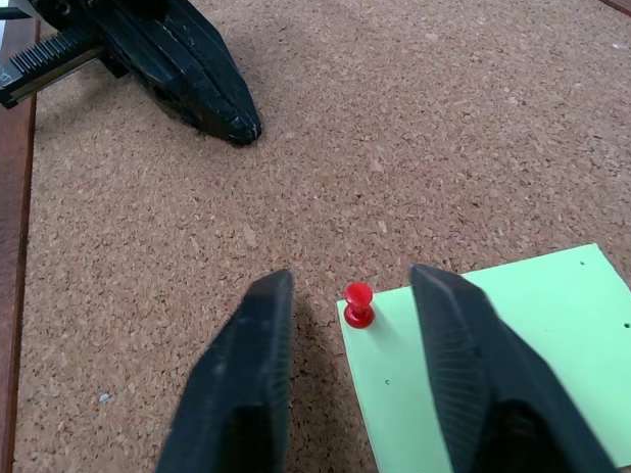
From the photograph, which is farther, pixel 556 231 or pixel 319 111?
pixel 319 111

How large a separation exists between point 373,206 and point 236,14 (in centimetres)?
14.5

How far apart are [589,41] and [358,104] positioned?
0.10m

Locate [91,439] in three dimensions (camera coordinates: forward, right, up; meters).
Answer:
(0.094, -0.053, -0.049)

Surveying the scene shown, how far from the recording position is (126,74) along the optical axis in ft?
0.60

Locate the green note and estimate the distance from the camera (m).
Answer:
(560, 325), 0.101 m

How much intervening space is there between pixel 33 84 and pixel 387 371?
158 millimetres

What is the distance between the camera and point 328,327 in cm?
10.6

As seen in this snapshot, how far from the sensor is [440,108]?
15.2cm

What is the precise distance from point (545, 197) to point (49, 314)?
153mm

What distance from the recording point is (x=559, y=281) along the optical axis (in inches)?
4.24

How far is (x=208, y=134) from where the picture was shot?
154mm

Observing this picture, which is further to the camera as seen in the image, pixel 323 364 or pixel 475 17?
pixel 475 17

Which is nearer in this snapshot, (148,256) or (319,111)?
(148,256)

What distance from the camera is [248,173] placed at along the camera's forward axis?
5.54 inches

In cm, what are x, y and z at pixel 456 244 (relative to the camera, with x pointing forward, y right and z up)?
(11.7, 4.1, -0.2)

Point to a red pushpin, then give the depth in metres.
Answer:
(357, 304), 0.098 metres

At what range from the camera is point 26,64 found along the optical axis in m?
0.14

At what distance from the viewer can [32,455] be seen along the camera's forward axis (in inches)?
3.69
